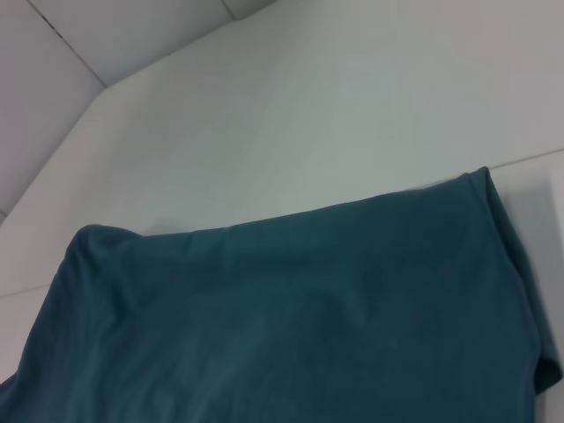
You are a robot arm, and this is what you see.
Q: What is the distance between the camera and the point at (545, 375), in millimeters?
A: 266 millimeters
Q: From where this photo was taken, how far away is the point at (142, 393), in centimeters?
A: 42.1 centimeters
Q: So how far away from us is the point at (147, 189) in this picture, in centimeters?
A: 69.8 centimeters
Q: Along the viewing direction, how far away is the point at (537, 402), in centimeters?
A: 26.4 centimeters
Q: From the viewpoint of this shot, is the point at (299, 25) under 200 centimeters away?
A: Yep
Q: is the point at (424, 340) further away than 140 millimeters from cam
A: Yep
